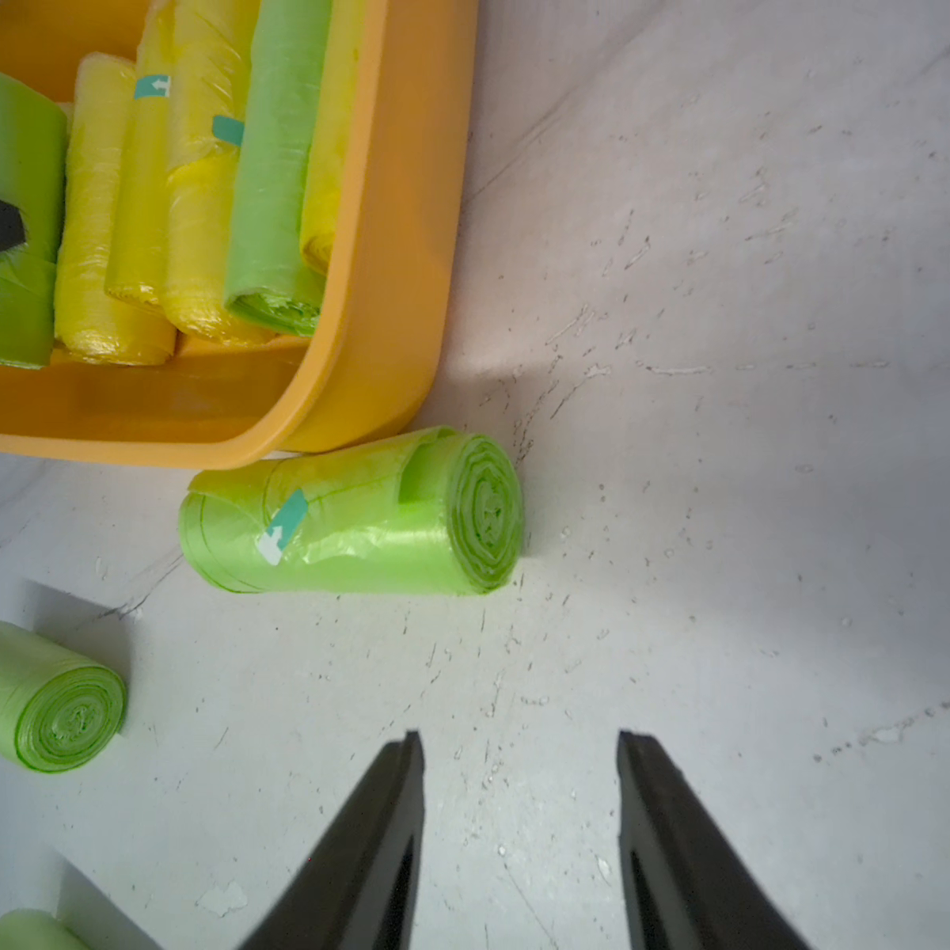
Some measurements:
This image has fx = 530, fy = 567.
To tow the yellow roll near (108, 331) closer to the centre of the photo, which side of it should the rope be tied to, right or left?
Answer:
right
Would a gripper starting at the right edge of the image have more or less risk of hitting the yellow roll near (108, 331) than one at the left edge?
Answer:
less
